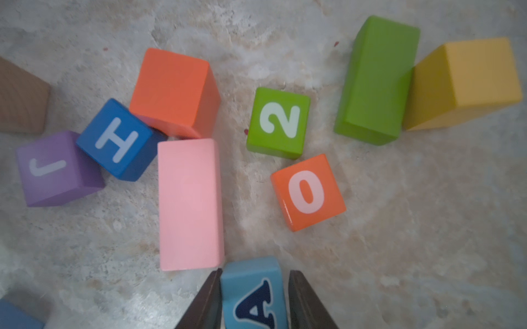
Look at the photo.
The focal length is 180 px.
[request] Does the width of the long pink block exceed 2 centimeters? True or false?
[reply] true
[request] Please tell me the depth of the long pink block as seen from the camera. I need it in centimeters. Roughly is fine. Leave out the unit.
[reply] 9
